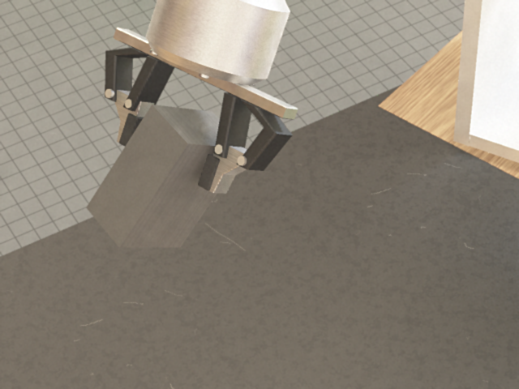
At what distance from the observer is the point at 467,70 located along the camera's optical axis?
46.37 inches

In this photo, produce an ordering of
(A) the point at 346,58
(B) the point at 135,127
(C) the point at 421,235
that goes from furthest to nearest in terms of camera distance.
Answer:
1. (A) the point at 346,58
2. (C) the point at 421,235
3. (B) the point at 135,127

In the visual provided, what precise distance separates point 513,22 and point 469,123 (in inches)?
3.74

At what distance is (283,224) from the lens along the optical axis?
1180 millimetres

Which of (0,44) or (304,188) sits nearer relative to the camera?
(304,188)

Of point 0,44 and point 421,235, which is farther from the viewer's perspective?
point 0,44

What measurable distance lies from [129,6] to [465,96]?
1.358 m

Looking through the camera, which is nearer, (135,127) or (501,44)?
(135,127)

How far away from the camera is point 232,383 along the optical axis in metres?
1.073

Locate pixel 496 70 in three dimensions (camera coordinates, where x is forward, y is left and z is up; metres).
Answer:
(1.233, -0.199, 0.104)

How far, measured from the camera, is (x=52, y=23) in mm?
2453

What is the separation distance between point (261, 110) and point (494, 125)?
0.567m

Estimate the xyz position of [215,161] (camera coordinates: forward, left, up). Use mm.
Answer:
(713, 21, 16)

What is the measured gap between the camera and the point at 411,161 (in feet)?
4.016

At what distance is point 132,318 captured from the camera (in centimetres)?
111.9

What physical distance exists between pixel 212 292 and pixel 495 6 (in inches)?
12.51

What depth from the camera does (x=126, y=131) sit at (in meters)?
0.748

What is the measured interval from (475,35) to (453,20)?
1292 mm

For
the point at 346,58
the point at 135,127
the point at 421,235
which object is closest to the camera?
the point at 135,127

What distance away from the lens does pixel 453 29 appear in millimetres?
2405

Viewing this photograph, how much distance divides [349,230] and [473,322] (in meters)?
0.131

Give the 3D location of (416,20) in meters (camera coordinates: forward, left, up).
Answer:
(2.424, -0.259, 0.287)

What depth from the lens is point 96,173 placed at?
7.236 feet
